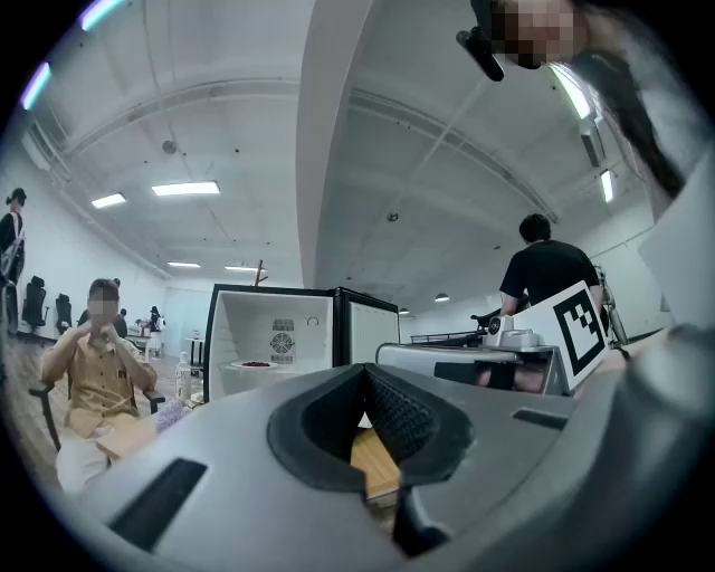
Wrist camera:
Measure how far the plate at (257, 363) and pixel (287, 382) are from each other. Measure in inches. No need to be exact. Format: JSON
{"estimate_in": 21}
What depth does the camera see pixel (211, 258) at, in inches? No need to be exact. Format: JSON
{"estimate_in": 176}
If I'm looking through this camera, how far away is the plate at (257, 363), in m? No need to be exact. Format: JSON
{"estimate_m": 0.47}
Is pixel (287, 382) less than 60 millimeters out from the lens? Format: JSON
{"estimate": false}
